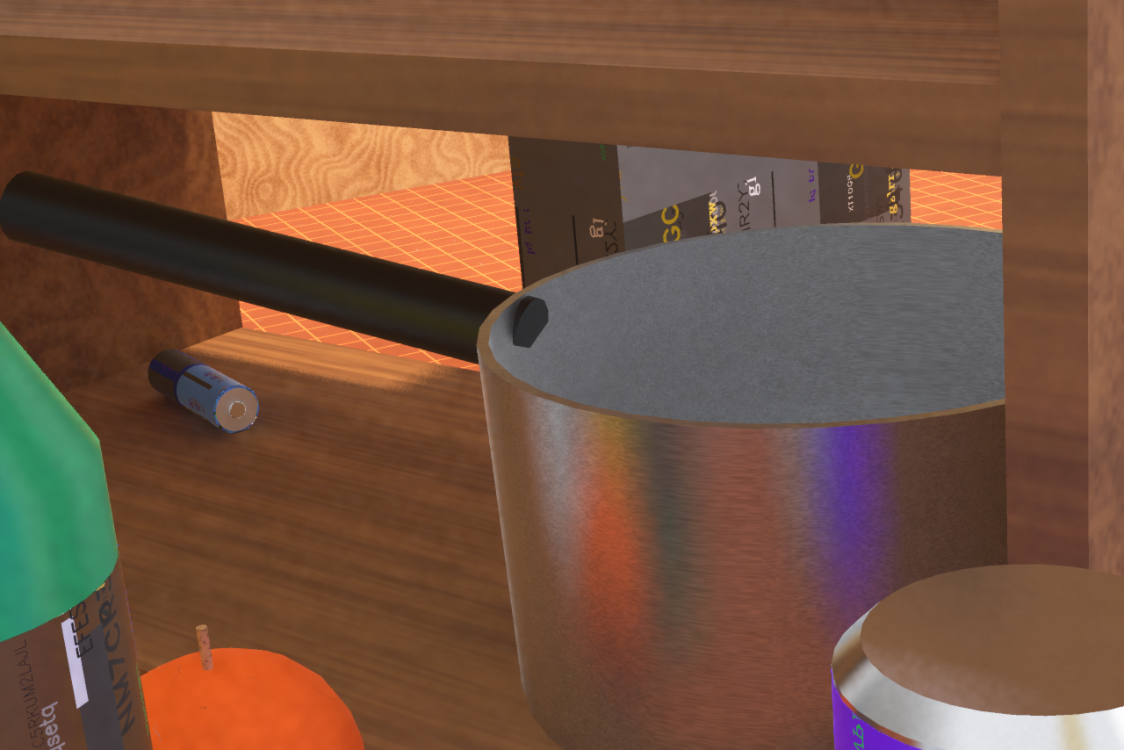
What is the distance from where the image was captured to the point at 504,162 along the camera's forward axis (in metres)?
1.189

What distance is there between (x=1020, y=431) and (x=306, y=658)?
0.262 metres

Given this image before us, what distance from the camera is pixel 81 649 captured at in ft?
1.091

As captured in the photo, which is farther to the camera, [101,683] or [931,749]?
[101,683]

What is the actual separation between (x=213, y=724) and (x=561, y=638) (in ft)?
0.285

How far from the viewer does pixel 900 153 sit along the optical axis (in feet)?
1.111

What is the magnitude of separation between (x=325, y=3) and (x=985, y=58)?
21.1cm

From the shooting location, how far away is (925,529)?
0.418m

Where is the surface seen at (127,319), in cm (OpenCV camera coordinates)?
(-18.0, -2.3, 81.3)

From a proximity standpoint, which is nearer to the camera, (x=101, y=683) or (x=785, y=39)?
(x=101, y=683)

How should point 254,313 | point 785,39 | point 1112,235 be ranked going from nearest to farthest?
point 1112,235, point 785,39, point 254,313

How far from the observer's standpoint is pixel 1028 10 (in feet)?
1.033

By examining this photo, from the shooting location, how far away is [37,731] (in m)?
0.327

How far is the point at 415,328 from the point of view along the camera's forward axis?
53.0cm

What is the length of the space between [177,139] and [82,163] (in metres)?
0.049

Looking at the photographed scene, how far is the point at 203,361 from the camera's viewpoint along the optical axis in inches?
32.21

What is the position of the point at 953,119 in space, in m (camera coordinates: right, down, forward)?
(0.066, -0.043, 0.330)
